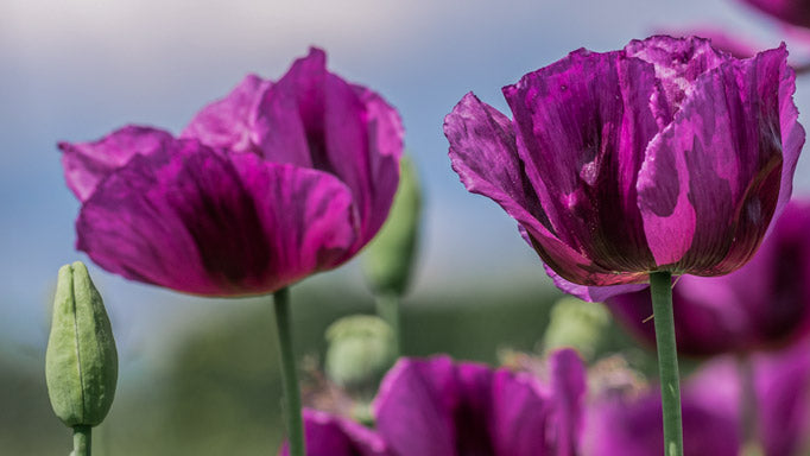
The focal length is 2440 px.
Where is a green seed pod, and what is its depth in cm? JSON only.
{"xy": [80, 352], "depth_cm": 54.4}
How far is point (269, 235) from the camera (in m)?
0.614
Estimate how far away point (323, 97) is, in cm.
63.6
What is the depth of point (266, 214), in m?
0.611
